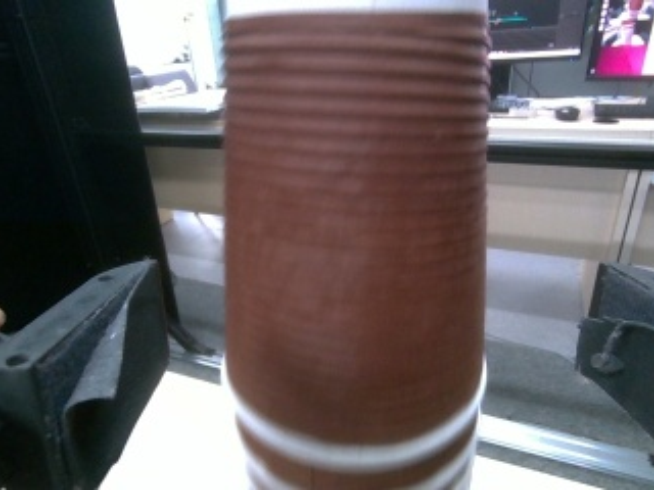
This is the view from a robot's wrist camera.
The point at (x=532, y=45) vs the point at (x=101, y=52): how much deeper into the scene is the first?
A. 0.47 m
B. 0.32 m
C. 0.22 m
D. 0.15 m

B. 0.32 m

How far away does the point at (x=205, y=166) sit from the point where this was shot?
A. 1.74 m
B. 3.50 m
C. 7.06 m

A. 1.74 m

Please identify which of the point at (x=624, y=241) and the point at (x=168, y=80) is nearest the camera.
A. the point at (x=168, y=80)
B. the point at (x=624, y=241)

B. the point at (x=624, y=241)

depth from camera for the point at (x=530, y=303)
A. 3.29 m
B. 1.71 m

B. 1.71 m

